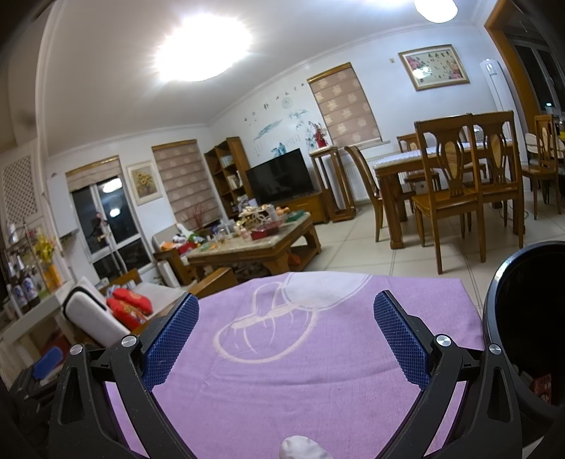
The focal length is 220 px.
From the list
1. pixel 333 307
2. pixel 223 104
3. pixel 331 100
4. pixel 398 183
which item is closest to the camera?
pixel 333 307

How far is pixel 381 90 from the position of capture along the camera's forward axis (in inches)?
98.73

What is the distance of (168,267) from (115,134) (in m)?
2.551

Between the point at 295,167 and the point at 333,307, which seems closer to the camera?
the point at 333,307

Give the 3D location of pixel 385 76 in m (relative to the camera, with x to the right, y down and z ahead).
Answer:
(1.522, -2.412, 2.361)

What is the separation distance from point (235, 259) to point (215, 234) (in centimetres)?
65.8

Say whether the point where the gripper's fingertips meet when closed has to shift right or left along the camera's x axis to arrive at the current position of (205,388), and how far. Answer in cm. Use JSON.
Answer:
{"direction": "left", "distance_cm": 9.5}

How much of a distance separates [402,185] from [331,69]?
2.216 m

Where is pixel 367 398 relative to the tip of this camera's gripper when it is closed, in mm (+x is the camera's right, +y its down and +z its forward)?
(69, 99, 7)

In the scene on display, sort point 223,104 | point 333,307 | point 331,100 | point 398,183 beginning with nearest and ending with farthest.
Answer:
point 333,307 → point 398,183 → point 331,100 → point 223,104

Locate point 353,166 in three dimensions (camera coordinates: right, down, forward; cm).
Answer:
(108.7, -110.1, 319.6)

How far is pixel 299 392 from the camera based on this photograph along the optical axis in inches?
6.76

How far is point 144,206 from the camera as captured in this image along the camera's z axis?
3159 millimetres

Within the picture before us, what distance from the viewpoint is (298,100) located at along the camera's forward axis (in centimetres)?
320.3

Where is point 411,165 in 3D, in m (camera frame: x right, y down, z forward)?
(0.972, -0.543, 1.402)

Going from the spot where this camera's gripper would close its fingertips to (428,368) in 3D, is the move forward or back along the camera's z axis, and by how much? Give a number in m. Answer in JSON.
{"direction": "back", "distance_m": 0.076}

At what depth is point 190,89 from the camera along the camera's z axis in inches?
103.46

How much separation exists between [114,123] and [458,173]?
166.15 inches

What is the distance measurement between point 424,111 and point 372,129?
35.63 inches

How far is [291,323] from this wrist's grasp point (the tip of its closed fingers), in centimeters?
17.4

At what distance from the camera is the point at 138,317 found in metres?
0.933

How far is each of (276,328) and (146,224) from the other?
12.162ft

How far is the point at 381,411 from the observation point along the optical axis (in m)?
0.118

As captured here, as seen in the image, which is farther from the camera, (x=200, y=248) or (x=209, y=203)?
(x=209, y=203)

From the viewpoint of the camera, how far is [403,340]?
72mm

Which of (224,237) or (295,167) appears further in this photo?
(295,167)

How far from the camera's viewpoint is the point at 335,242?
2483 millimetres
